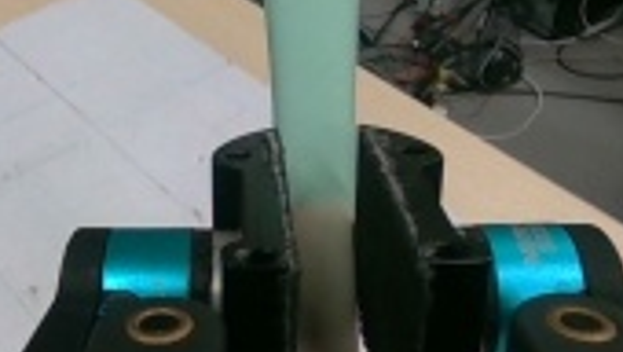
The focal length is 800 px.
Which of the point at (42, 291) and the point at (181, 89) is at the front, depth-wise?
point at (42, 291)
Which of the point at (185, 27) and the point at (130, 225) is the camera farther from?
point at (185, 27)
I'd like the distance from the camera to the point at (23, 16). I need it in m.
0.759
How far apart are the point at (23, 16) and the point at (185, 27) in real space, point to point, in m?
0.168
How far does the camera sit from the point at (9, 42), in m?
0.698
